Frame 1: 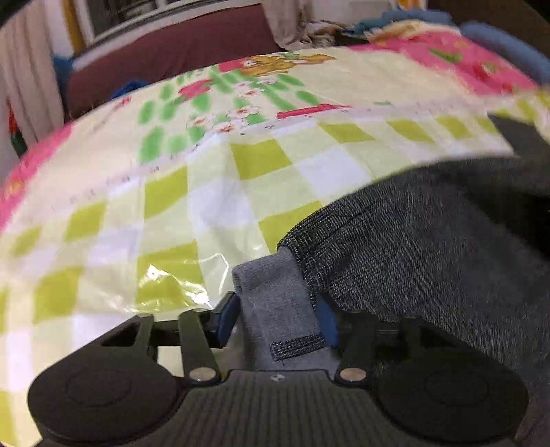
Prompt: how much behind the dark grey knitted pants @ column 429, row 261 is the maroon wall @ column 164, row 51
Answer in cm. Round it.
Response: 110

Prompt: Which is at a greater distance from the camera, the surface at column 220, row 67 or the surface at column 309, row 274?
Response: surface at column 220, row 67

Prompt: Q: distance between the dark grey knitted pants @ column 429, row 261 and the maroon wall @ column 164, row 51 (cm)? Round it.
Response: 189

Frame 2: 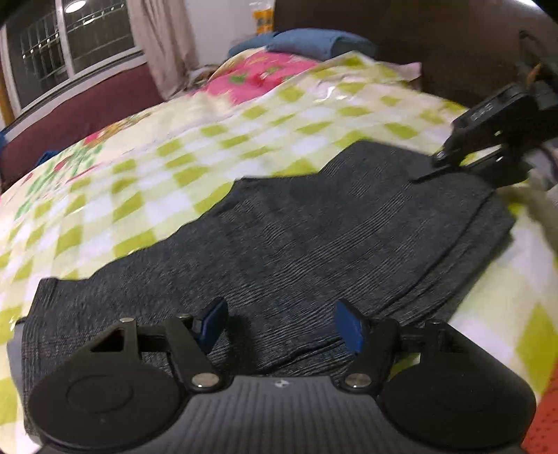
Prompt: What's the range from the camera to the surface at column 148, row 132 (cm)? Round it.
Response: 60

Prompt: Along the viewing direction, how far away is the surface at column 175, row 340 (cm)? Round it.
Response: 8

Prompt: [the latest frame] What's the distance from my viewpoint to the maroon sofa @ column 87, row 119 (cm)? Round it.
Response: 141

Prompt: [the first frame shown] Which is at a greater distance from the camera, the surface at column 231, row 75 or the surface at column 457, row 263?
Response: surface at column 231, row 75

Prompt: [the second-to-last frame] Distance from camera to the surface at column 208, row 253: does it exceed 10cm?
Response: Yes

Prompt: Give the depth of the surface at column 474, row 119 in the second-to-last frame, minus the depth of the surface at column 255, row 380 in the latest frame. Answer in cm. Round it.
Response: 27

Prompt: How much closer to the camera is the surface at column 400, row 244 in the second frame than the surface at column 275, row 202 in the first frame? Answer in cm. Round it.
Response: 4

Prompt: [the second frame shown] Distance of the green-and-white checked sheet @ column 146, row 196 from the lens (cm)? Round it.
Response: 33

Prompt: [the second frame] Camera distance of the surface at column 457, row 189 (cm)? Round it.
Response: 18

